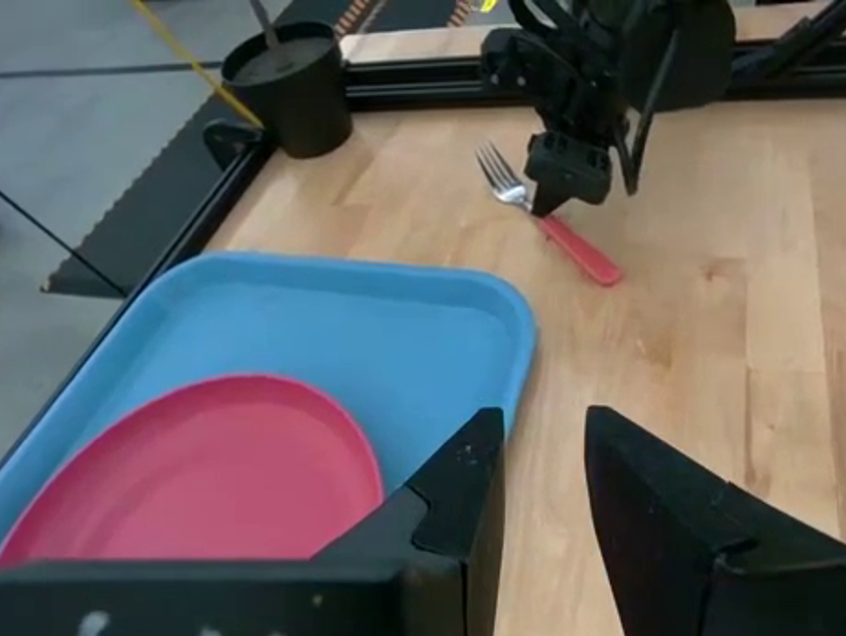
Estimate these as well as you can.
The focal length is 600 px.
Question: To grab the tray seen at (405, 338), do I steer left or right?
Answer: left

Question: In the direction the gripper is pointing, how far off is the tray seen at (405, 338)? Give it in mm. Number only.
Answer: 327

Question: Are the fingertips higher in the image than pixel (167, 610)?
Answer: yes

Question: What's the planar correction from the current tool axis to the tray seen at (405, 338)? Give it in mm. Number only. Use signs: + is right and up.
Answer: (-76, -100)

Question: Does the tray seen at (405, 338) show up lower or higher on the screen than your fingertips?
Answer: higher

